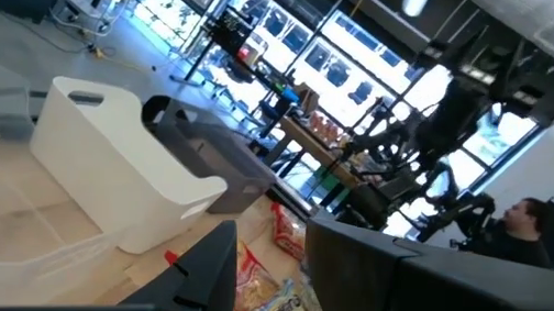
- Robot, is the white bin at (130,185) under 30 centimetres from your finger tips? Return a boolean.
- true
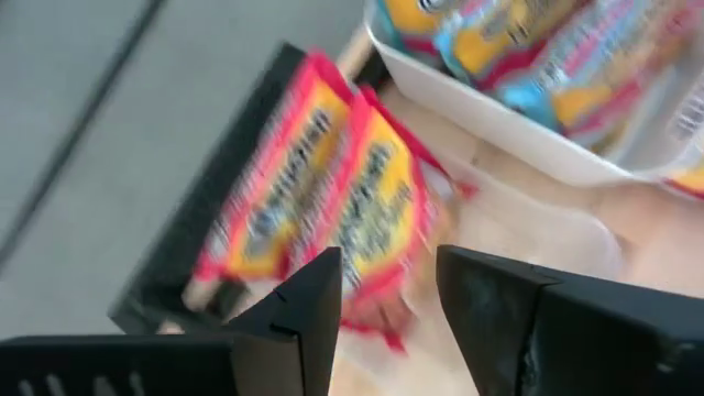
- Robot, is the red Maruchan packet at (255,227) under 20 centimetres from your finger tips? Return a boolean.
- true
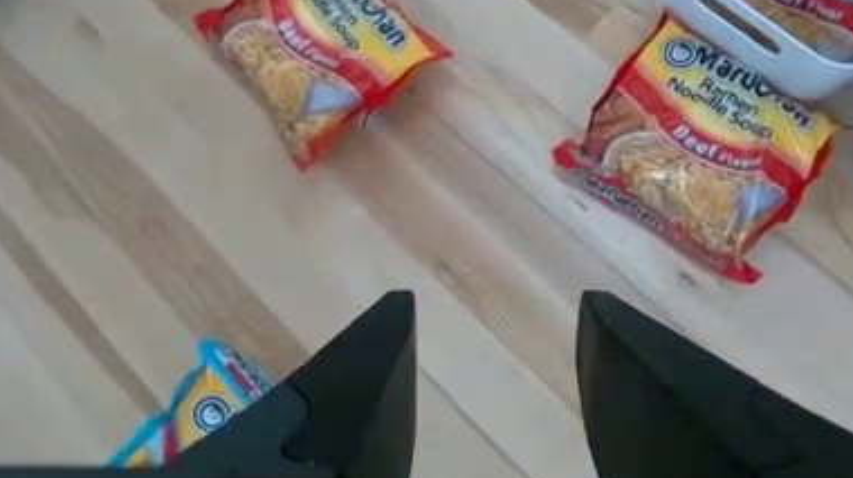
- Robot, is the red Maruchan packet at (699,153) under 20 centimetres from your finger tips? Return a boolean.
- false
